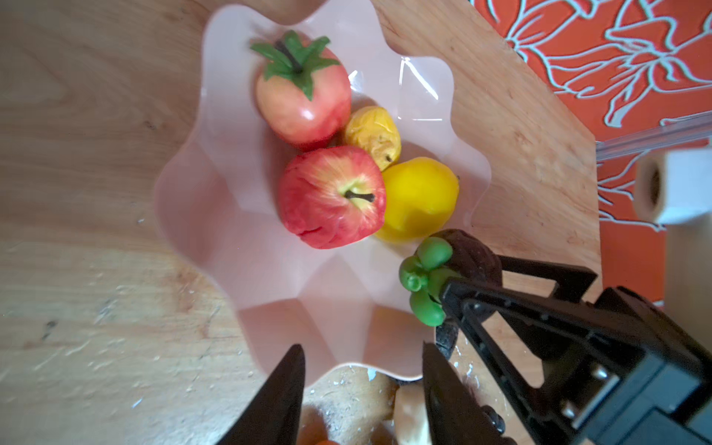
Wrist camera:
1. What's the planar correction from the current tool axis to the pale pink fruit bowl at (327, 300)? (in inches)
0.9 in to the left / 1.9 in down
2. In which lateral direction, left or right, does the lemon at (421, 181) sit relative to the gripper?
right
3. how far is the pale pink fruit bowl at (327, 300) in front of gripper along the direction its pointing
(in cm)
7.6 cm
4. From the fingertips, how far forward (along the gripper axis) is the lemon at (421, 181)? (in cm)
12.1 cm
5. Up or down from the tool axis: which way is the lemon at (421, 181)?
up
